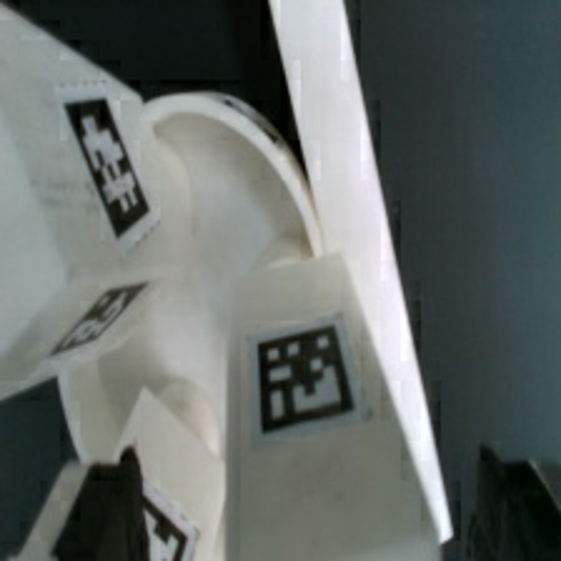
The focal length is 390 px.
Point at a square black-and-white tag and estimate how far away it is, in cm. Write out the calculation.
Location: (304, 376)
Opposite edges: (253, 388), (353, 368)
Span in the image = sqrt((353 - 253)^2 + (388 - 368)^2) = 102 px
True span: about 2.3 cm
Distance = focal length * true span / span in the image = 390 * 2.3 / 102 = 8.8 cm
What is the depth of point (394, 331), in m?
0.13
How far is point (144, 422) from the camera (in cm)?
13.6
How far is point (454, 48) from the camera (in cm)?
14.5
